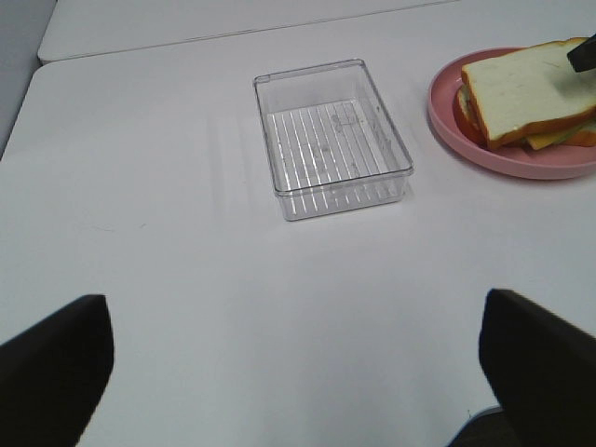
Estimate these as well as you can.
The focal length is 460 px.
> What is the depth value of point <191, 229>? (Unit: millimetres)
462 mm
> Point <113, 225> and point <277, 370>: which one is nearer to the camera?
point <277, 370>
> How far is it from point <445, 88> over to point <191, 229>? (Unit: millimetres)
343 mm
